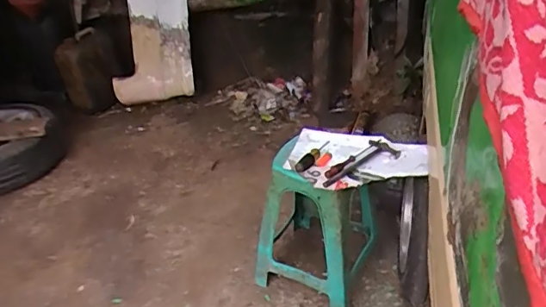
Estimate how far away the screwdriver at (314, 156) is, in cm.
145.1
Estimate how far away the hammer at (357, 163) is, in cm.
140.5
